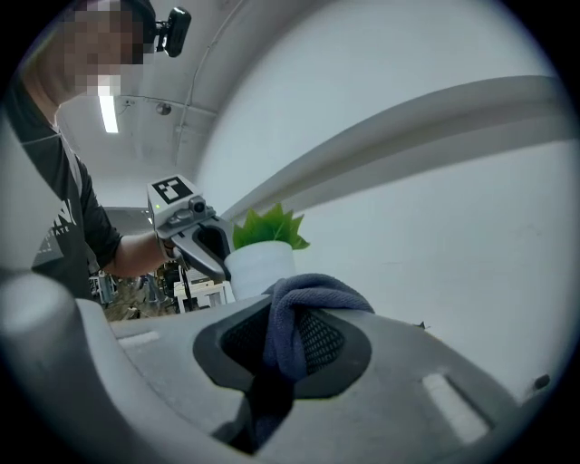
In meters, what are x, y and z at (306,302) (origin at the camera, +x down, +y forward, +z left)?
(0.045, 0.079, -0.010)

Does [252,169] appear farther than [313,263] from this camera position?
Yes

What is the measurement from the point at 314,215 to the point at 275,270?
1.671ft

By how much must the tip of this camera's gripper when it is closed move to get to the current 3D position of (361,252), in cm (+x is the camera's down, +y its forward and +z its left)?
(3.5, 37.5, -27.6)

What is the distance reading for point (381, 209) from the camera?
428 millimetres

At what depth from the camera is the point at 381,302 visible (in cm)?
41.8

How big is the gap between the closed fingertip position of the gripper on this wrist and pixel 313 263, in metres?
0.55

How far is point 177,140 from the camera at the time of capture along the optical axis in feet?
5.37

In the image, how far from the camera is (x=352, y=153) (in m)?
0.48

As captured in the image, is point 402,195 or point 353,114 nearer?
point 353,114

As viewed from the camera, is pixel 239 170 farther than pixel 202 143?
No

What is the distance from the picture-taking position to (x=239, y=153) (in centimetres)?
83.5

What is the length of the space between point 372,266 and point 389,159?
0.39 meters

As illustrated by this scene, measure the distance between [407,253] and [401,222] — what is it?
0.10m

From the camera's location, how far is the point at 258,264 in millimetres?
146

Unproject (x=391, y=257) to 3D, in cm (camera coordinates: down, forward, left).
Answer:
(9.9, 40.6, -34.9)

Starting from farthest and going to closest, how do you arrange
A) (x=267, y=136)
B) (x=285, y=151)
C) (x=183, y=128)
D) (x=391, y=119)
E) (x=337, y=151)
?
(x=183, y=128), (x=267, y=136), (x=285, y=151), (x=337, y=151), (x=391, y=119)

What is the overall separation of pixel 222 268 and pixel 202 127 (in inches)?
94.45

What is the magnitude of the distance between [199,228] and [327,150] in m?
0.48

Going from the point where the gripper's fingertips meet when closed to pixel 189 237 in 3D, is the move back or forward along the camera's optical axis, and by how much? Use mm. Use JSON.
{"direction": "forward", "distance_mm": 63}

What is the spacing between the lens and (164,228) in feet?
0.52

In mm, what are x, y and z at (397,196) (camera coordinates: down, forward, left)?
(-112, 386, -361)

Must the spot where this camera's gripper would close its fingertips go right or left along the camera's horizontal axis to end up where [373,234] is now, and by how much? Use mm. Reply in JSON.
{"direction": "right", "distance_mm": 309}

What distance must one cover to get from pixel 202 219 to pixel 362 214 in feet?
1.64

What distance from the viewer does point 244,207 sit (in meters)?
1.01

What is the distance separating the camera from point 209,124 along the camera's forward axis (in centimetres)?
152.3

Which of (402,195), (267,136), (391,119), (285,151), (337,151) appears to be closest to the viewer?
(391,119)
